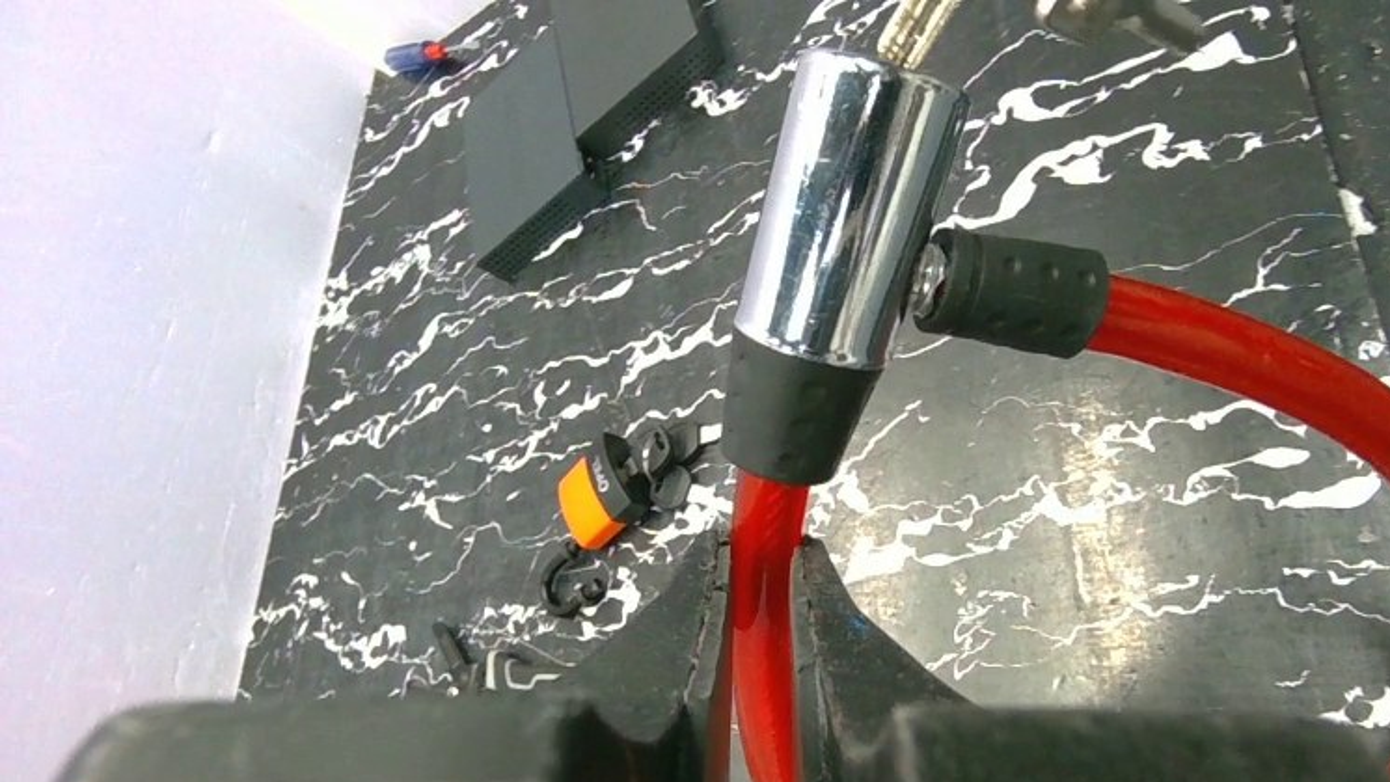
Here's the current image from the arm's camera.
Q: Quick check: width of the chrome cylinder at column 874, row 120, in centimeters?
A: 2.2 cm
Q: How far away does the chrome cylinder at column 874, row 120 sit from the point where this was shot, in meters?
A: 0.100 m
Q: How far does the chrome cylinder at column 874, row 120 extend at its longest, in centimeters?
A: 3.8 cm
